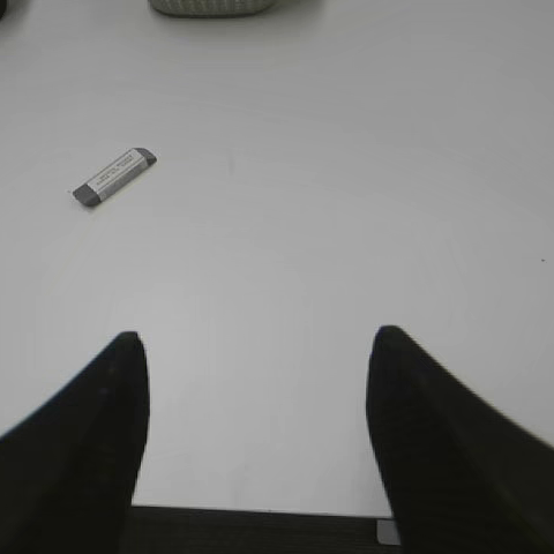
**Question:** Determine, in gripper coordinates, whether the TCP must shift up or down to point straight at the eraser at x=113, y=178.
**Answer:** down

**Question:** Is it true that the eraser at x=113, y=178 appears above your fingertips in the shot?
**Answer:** yes

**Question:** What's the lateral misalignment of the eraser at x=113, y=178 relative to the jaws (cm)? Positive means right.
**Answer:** -10.0

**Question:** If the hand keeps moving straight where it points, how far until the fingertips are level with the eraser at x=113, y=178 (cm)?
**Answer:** 29.8

